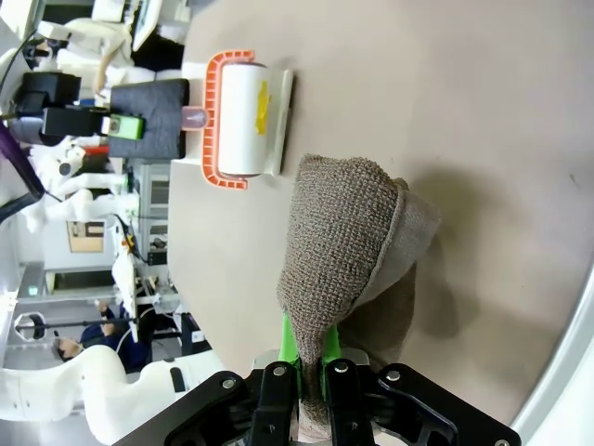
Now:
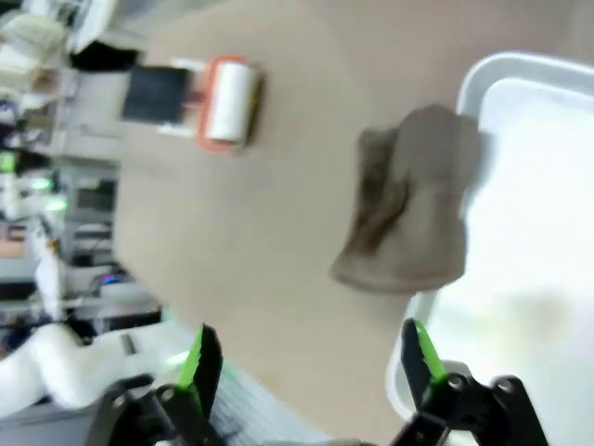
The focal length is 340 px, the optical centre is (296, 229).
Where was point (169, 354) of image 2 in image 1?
hidden
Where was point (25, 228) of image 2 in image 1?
[103, 223]
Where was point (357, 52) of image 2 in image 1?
[420, 29]
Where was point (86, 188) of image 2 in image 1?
[159, 181]
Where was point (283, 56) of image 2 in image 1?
[313, 44]
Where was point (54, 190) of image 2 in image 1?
[128, 186]
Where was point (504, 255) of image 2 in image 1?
out of view
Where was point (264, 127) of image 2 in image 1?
[294, 153]
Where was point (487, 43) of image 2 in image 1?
out of view
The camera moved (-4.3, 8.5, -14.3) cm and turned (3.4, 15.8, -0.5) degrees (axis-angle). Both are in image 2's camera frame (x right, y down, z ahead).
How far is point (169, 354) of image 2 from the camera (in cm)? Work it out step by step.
In image 1: hidden, so can't triangulate
Depth by eye ≈ 72.2 cm
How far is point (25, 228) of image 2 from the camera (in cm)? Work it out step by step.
In image 1: (103, 223)
Lens distortion: too large to triangulate
Depth by eye ≈ 214.2 cm
